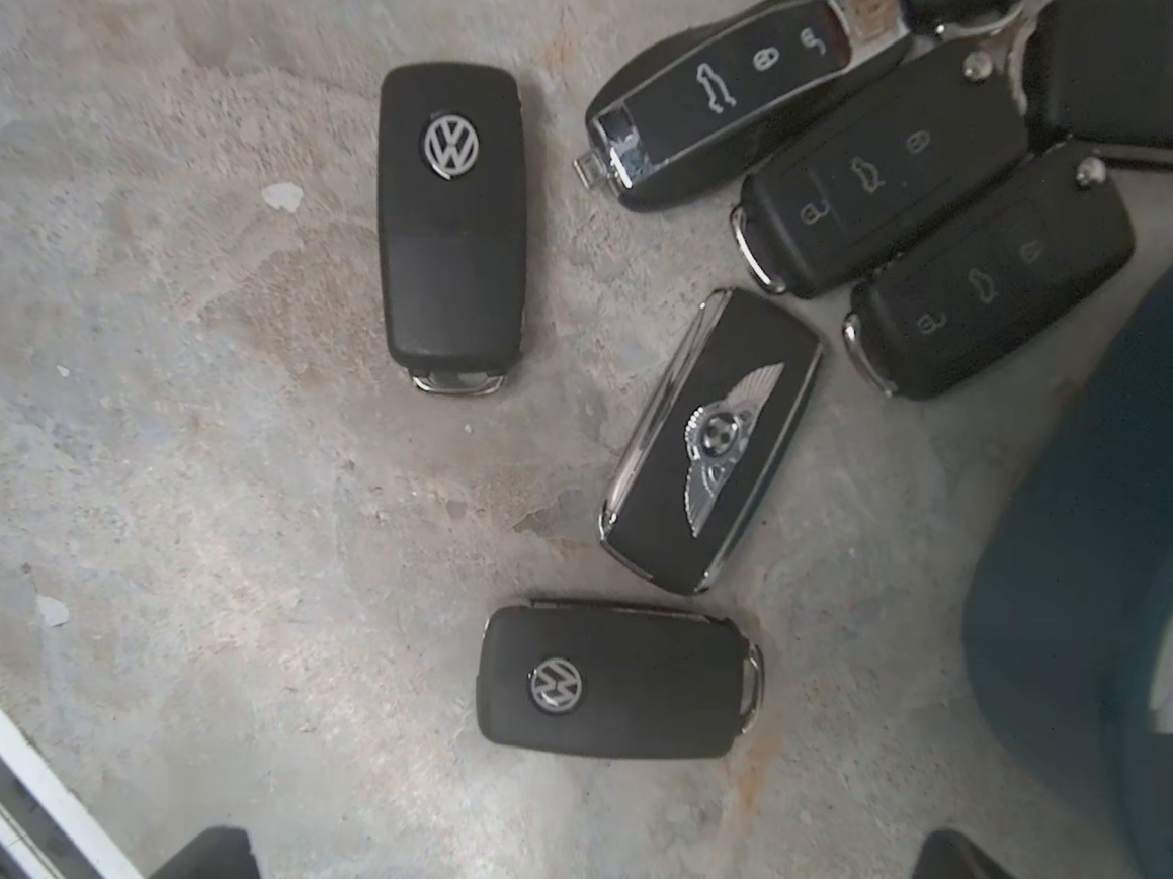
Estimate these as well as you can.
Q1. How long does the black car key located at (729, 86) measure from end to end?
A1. I'd guess 0.085 m.

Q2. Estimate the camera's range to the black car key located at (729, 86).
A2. Looks like 0.158 m.

